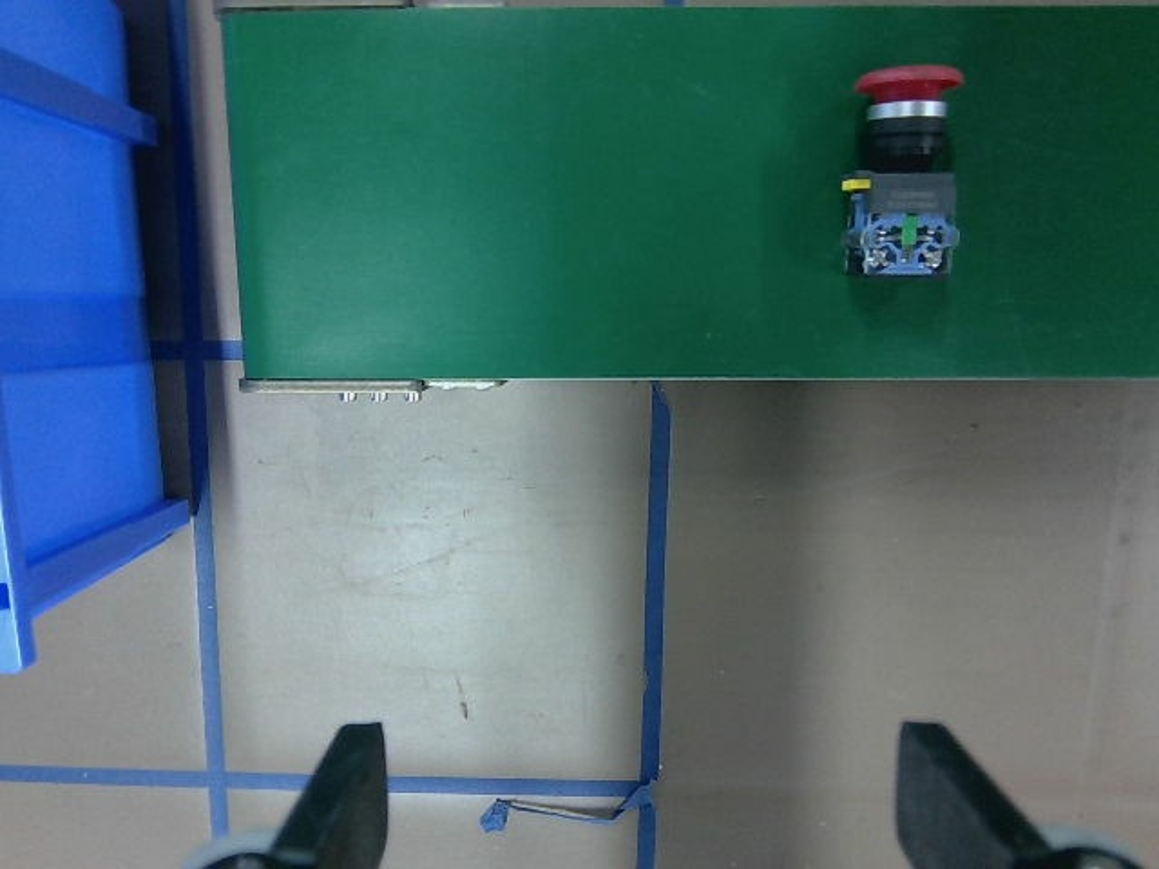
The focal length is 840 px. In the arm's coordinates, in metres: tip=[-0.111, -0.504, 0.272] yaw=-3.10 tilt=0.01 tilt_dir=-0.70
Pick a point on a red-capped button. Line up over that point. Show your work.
Red-capped button: pixel (899, 82)
Going straight down, the gripper lands at: (615, 490)
Error right in the picture: about 0.111 m
Error up in the picture: about 0.175 m
Picture right, in the arm's axes = (cos(yaw), sin(yaw)) = (cos(-3.10), sin(-3.10)) = (-0.999, -0.042)
Picture up, in the arm's axes = (-sin(yaw), cos(yaw)) = (0.042, -0.999)
Move = error right * picture right + error up * picture up = 0.111 * (-0.999, -0.042) + 0.175 * (0.042, -0.999) = (-0.104, -0.179) m
New position = tip + move = (-0.111, -0.504) + (-0.104, -0.179) = (-0.215, -0.683) m
Distance to move = sqrt((-0.104)^2 + (-0.179)^2) = 0.207 m
Lined up to begin with (within 0.02 m)? 0.207 >= 0.02, so no
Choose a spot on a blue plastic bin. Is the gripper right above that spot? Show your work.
Blue plastic bin: pixel (86, 507)
Going straight down, the gripper lands at: (615, 490)
Error right in the picture: about -0.234 m
Error up in the picture: about 0.011 m (as if seen from straight overhead; perspective puts the point's pixel below the landing spot)
Picture right, in the arm's axes = (cos(yaw), sin(yaw)) = (cos(-3.10), sin(-3.10)) = (-0.999, -0.042)
Picture up, in the arm's axes = (-sin(yaw), cos(yaw)) = (0.042, -0.999)
Move = error right * picture right + error up * picture up = -0.234 * (-0.999, -0.042) + 0.011 * (0.042, -0.999) = (0.234, -0.001) m
New position = tip + move = (-0.111, -0.504) + (0.234, -0.001) = (0.123, -0.505) m
Distance to move = sqrt(0.234^2 + (-0.001)^2) = 0.234 m
Lined up (within 0.02 m)? 0.234 >= 0.02, so no
